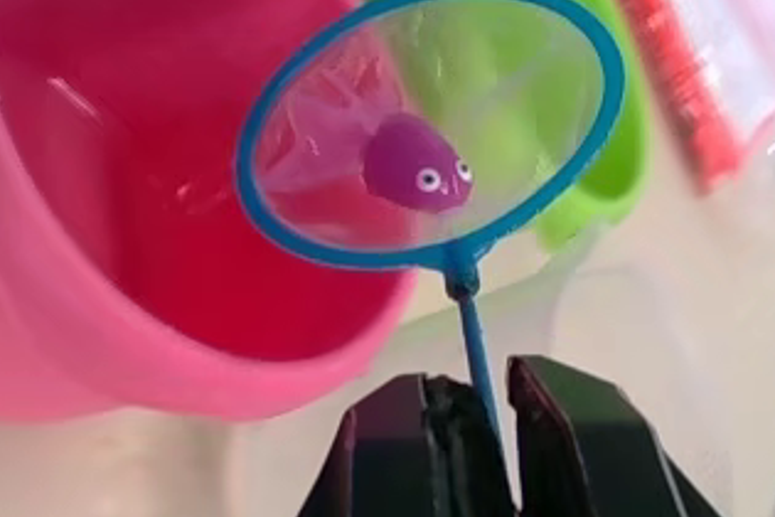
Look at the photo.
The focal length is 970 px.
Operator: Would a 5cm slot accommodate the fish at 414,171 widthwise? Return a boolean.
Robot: True
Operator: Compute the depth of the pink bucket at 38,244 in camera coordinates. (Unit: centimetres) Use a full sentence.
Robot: In camera coordinates, the pink bucket at 38,244 has a depth of 15.0cm.
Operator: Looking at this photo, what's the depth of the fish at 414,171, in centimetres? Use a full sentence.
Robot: The depth of the fish at 414,171 is 17.7cm.
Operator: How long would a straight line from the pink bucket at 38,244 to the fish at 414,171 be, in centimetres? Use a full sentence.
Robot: In the real scene, the pink bucket at 38,244 and the fish at 414,171 are separated by 6.6cm, point to point.
